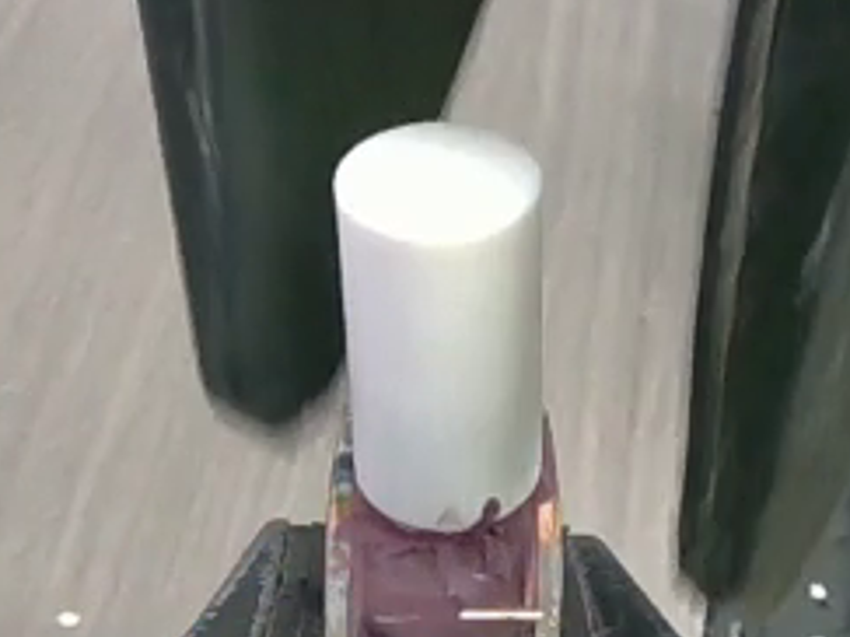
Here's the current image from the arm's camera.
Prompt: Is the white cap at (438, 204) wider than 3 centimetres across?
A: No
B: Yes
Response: A: No

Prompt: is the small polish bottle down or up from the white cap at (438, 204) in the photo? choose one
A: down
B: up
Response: A: down

